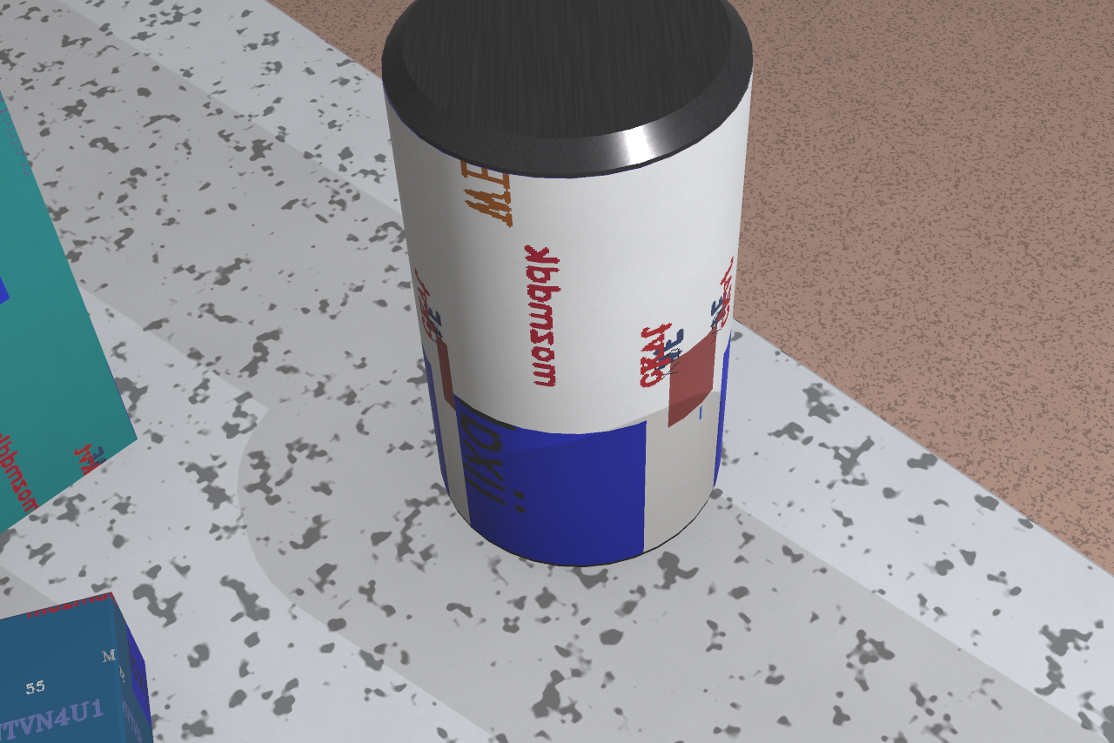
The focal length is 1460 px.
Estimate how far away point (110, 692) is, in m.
0.278
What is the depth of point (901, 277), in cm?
123.2
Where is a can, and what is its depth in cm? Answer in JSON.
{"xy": [573, 257], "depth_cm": 25.2}
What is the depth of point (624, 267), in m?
0.256
